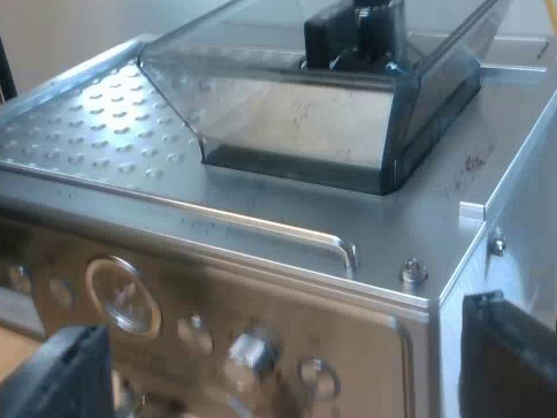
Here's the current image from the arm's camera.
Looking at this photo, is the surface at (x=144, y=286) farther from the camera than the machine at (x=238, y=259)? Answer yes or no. yes
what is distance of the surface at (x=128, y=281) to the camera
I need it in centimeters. The surface at (x=128, y=281) sits about 32.1 cm away.
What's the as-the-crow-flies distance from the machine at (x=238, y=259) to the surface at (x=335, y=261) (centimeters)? About 3.9 cm apart.
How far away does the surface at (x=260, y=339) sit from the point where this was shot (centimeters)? It's about 29.1 cm away.
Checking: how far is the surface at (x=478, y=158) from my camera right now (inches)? It's about 12.5 in away.
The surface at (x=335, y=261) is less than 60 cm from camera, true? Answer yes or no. yes
